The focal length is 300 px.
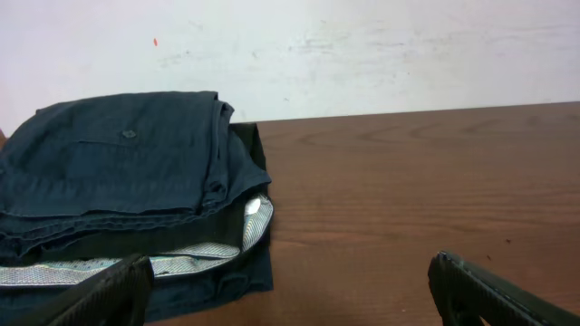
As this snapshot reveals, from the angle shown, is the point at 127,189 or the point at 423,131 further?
the point at 423,131

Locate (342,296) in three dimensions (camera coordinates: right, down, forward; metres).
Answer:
(0.045, 0.120, 0.263)

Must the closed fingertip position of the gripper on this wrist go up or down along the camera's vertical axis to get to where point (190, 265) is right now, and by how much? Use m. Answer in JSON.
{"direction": "down", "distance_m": 0.050}

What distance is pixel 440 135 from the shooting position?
1.705ft

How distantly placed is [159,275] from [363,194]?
0.848 ft

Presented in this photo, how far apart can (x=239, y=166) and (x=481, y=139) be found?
0.43 m

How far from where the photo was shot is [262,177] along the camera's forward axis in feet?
1.02

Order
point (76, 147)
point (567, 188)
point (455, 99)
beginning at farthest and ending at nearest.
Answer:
1. point (455, 99)
2. point (567, 188)
3. point (76, 147)

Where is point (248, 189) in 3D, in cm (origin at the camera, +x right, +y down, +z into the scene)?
(-4.7, 2.8, 31.4)

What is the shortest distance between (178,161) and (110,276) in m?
0.24

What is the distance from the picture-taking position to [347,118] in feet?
1.97

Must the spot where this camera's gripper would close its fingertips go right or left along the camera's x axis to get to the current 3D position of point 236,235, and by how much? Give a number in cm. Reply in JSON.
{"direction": "left", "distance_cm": 4.7}

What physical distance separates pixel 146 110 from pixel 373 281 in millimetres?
315

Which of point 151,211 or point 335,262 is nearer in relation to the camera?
point 151,211

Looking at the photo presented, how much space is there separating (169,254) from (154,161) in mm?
102

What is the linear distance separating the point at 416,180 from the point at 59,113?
1.460 ft

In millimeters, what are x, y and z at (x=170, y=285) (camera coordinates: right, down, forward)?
(-107, 108, 258)

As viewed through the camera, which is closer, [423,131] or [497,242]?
[497,242]

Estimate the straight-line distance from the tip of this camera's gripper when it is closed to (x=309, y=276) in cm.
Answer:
20.3

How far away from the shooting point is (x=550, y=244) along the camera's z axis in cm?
30.3

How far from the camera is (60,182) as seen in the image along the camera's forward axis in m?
0.27

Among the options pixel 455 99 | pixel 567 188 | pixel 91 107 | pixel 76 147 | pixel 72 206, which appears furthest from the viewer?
pixel 455 99

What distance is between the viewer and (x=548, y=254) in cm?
29.2

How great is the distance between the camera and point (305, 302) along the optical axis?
0.26m

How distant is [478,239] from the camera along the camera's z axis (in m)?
0.31

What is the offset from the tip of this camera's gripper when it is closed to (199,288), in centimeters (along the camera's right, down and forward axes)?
(-8.1, 7.7, 16.3)

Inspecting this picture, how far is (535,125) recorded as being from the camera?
0.54 m
